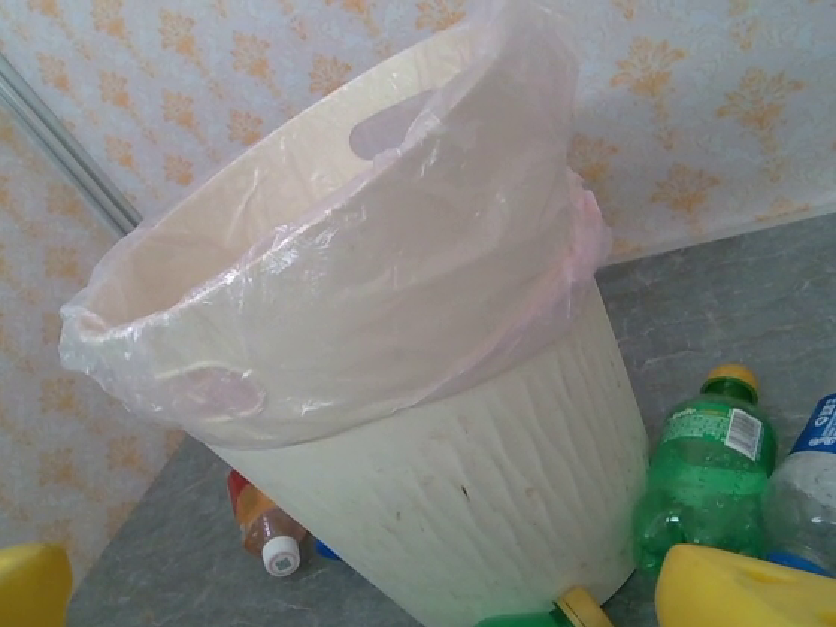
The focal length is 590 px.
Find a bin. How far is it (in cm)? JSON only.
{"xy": [363, 312], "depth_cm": 20.1}
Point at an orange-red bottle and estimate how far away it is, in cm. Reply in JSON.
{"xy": [273, 536], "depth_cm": 50.0}
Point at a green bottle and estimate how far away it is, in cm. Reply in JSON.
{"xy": [714, 459], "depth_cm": 32.1}
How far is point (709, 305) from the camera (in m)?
0.481
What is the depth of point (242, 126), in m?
0.711
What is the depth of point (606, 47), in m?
0.503
